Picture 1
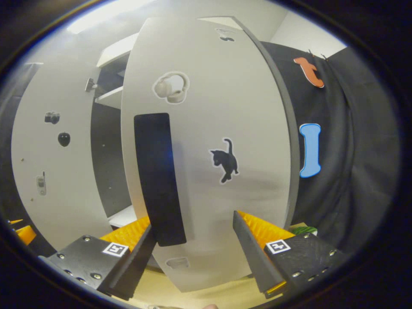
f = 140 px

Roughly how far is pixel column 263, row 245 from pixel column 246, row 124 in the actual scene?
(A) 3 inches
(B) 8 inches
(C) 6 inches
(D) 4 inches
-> C
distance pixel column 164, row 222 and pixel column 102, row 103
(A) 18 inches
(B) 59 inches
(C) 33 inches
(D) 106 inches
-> A
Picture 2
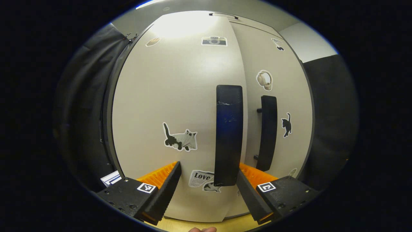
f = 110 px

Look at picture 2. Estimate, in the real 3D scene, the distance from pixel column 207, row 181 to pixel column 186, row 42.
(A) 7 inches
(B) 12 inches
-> B
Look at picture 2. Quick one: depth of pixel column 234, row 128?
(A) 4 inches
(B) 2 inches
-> A
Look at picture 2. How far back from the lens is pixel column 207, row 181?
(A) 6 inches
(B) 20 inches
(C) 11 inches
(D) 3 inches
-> A
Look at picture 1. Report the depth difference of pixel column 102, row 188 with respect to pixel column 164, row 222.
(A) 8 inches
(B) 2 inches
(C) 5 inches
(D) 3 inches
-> A
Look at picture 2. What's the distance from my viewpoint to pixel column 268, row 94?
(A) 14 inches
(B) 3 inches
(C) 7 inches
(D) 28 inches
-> C
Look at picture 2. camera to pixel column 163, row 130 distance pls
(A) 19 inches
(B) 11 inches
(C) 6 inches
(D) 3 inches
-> C
